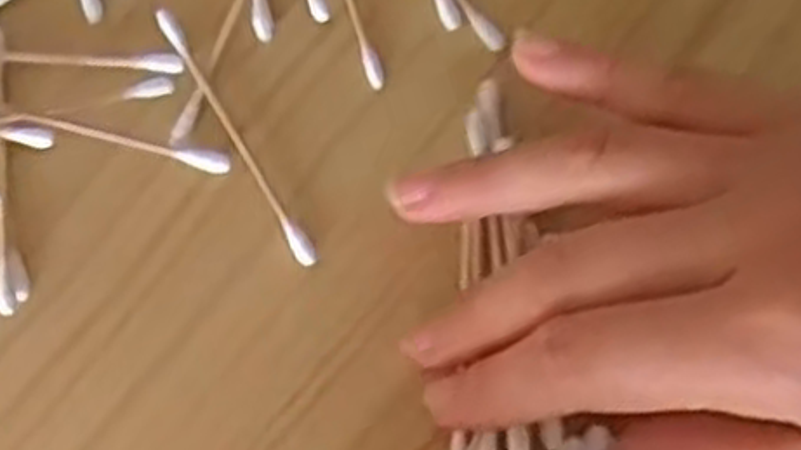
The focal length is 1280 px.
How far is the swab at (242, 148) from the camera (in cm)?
31.1
